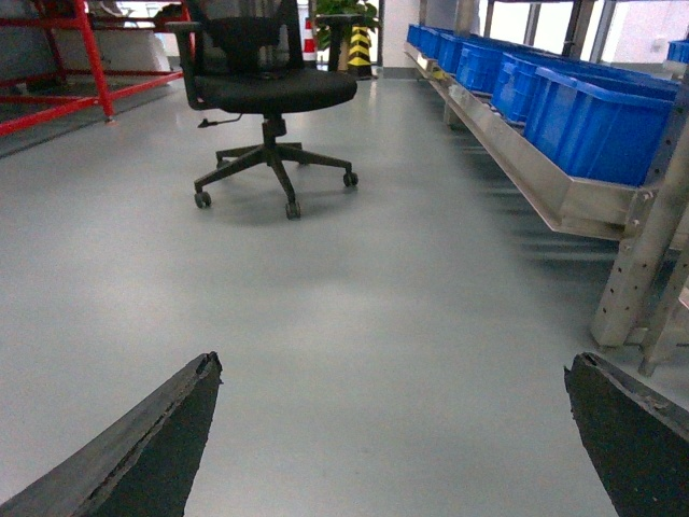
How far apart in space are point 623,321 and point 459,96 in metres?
1.095

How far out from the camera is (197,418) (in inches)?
3.54

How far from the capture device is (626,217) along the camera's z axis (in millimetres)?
821

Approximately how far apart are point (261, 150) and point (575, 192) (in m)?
1.189

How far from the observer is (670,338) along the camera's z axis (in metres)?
0.814

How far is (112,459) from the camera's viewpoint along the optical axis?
0.226 feet

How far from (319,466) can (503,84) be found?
47.62 inches

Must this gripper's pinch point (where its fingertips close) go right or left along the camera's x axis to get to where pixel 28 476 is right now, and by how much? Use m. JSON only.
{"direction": "left", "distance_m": 0.528}

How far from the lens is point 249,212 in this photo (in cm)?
154.8

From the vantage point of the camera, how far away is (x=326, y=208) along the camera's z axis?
62.33 inches

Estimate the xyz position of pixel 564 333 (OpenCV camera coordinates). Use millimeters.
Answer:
(489, 153, 995)

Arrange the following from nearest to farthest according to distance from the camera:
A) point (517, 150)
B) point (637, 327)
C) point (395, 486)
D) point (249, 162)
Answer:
point (395, 486), point (637, 327), point (517, 150), point (249, 162)

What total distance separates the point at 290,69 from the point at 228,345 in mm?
1198

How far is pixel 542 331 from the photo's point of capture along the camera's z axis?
3.288 ft

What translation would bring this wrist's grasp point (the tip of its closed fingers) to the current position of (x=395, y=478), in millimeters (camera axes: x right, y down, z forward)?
(58, 314, 582)

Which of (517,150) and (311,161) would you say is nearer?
(517,150)

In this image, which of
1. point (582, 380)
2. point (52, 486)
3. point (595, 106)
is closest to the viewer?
point (52, 486)

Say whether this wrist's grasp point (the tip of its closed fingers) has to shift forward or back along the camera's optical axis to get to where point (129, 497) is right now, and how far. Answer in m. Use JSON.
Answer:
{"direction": "back", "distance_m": 0.030}

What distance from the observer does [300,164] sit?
2.006 m

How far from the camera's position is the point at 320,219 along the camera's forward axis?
59.43 inches

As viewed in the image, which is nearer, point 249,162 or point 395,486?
point 395,486

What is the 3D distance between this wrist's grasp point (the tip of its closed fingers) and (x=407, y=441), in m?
0.704

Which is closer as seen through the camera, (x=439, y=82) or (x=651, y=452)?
(x=651, y=452)

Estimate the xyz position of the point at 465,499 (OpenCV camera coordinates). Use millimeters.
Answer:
(171, 355, 655)

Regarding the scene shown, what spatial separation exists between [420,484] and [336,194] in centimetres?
121.2

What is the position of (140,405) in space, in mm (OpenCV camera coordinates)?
(-41, 26, 82)

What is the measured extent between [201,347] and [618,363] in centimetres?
89.5
